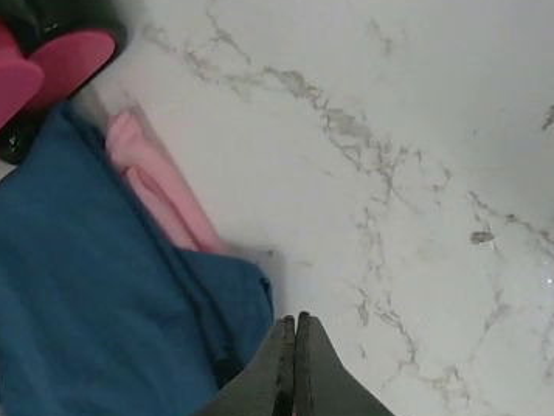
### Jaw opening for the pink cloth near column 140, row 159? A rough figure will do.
Something like 26 mm.

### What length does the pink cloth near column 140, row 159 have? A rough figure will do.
around 92 mm

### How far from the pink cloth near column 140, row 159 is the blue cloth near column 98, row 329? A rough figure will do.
105 mm or so.

